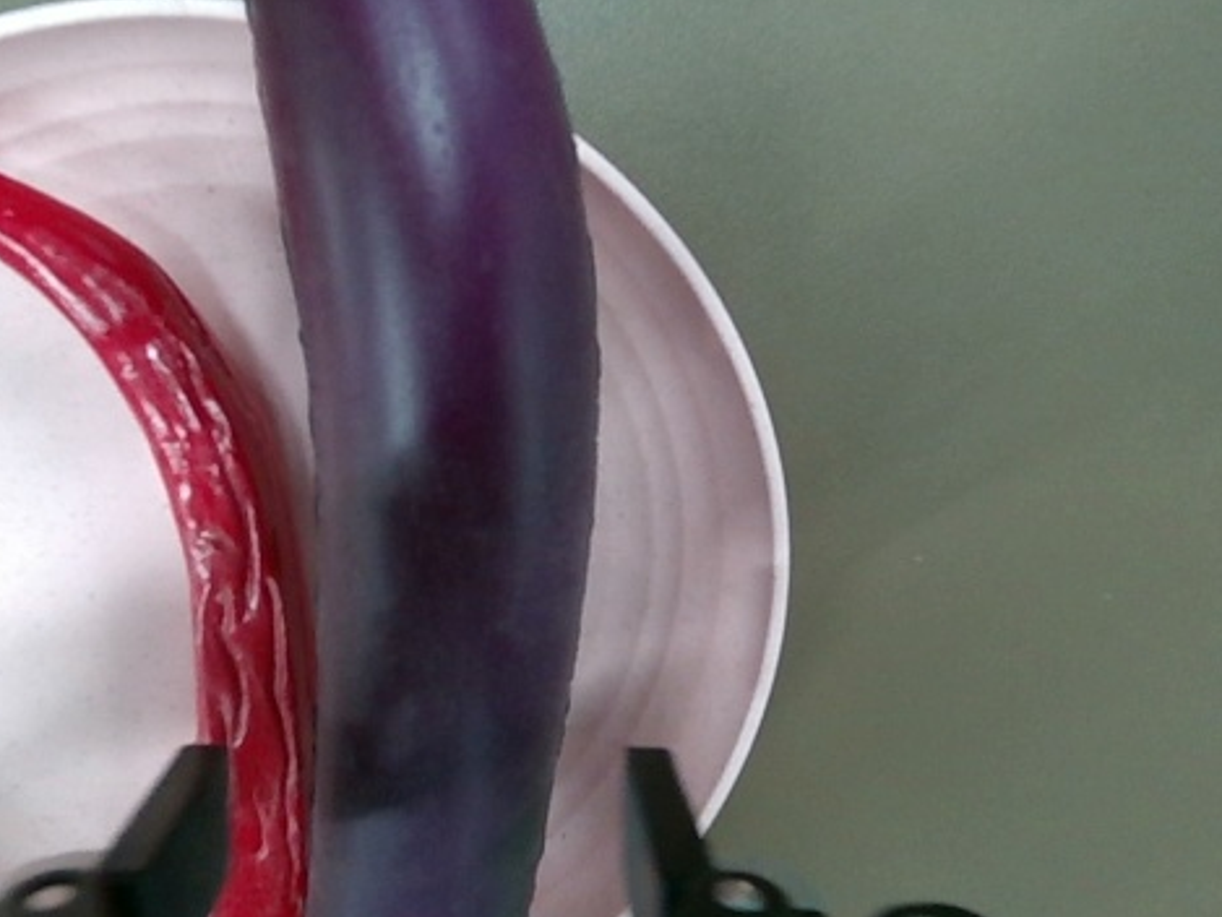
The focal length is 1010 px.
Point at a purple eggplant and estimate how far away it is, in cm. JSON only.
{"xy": [439, 246], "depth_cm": 11.4}
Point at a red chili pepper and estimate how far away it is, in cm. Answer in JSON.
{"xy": [201, 415], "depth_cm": 16.5}
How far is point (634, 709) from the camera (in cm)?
19.9
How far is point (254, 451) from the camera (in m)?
0.17
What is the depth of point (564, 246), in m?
0.12
